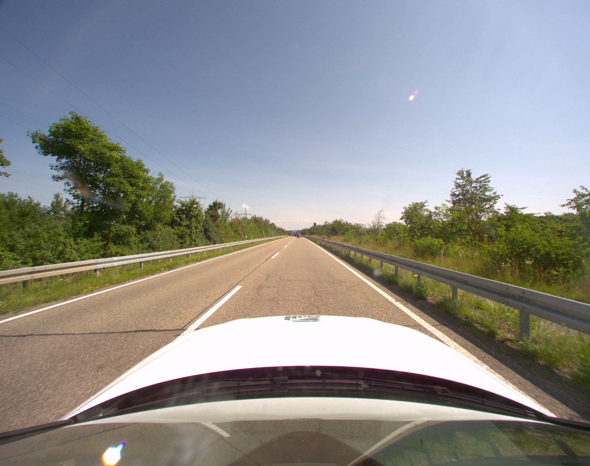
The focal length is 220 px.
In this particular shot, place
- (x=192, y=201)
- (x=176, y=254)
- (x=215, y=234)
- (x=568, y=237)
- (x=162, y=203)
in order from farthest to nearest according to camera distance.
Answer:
(x=215, y=234) → (x=192, y=201) → (x=162, y=203) → (x=176, y=254) → (x=568, y=237)

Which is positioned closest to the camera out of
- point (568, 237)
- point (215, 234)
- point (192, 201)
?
point (568, 237)

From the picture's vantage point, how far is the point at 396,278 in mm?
6274

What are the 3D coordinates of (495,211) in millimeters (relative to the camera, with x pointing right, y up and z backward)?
(14367, 1491, -16139)

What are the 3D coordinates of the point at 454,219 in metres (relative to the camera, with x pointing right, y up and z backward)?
(9.83, 0.76, -13.94)

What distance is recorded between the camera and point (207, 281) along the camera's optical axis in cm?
727

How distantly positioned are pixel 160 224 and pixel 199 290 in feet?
43.6

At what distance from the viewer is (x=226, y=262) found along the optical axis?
1207 cm

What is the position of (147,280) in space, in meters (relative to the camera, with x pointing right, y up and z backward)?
(-5.32, -1.68, -7.75)

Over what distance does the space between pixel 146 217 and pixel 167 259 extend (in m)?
5.38

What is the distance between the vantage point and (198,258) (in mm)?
13411

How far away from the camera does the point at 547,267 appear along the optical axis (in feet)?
22.3

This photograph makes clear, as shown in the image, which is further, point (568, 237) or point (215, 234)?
point (215, 234)

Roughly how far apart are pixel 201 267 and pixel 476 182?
71.3 ft

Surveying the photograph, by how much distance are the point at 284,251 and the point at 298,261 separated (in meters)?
7.24

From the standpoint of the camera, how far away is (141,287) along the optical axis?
658 centimetres

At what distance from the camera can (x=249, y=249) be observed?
2287 cm

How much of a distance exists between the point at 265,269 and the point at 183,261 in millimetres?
5099

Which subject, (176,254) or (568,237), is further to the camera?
(176,254)

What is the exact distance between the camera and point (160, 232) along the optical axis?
16015 mm

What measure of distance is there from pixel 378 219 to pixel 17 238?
40.8 metres

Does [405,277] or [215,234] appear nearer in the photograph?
[405,277]

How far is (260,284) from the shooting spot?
22.1 ft
